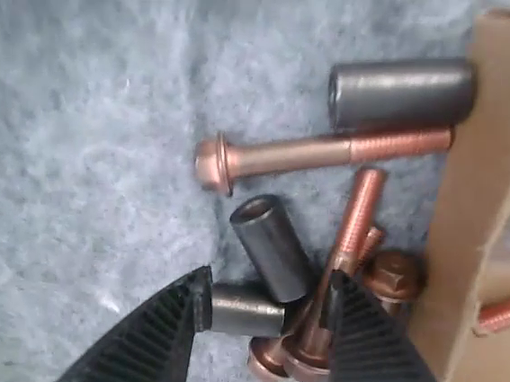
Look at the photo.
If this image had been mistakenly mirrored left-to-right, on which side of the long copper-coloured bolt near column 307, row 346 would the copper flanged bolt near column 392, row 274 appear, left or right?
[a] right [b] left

b

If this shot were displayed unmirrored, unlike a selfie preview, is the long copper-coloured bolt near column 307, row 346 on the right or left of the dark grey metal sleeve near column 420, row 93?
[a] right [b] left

b

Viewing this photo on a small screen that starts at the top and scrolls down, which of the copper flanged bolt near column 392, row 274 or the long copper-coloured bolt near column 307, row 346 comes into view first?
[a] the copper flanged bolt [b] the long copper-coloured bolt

a

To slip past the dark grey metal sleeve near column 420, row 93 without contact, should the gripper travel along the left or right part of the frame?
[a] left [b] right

a

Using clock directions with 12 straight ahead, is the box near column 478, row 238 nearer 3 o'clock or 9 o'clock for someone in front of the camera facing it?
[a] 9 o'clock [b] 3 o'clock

a

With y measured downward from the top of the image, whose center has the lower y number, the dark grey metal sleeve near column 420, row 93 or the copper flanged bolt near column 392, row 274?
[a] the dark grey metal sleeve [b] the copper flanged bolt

a

